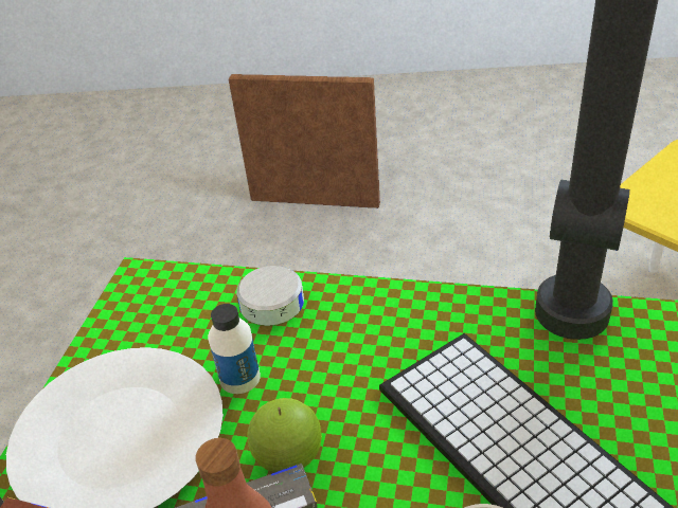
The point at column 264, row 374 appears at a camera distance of 90.6 cm.
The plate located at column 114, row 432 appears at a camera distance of 85.2 cm.
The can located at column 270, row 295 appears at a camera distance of 95.9 cm.
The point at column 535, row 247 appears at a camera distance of 241.9 cm.
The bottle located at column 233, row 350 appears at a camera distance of 83.9 cm.
